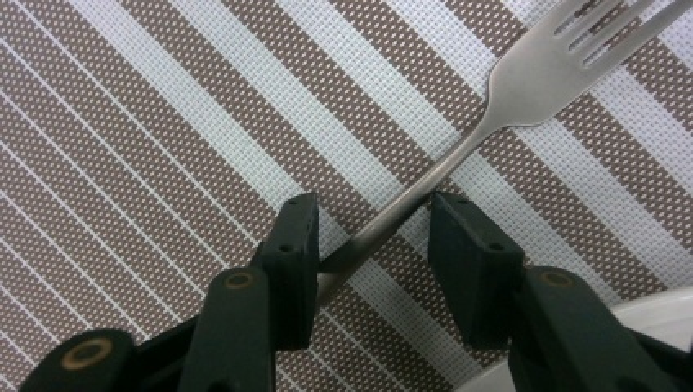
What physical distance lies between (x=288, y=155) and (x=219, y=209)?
2.9 centimetres

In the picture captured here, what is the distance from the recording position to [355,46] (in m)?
0.108

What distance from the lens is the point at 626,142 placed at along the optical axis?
0.104 meters

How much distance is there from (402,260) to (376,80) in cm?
5.7

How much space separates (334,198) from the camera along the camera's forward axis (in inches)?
4.44

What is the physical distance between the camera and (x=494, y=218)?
4.31 inches

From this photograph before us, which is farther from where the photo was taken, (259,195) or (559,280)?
(259,195)

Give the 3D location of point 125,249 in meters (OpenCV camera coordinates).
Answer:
(-0.075, 0.018, 0.120)

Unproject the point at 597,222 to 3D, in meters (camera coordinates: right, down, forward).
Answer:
(0.076, 0.008, 0.107)

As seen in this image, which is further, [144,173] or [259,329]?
[144,173]

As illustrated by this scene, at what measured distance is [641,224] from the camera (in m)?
0.106

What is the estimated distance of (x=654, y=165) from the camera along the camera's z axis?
10.4cm

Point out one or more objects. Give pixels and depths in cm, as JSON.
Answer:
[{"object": "fork", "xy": [456, 154], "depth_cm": 10.7}, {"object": "striped mat", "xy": [164, 147], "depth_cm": 11.6}]

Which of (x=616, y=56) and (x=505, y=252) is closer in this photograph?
(x=505, y=252)

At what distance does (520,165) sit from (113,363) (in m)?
0.108

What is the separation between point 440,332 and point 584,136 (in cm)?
7.5

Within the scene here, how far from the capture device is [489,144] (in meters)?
0.108

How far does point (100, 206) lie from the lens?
0.391 feet
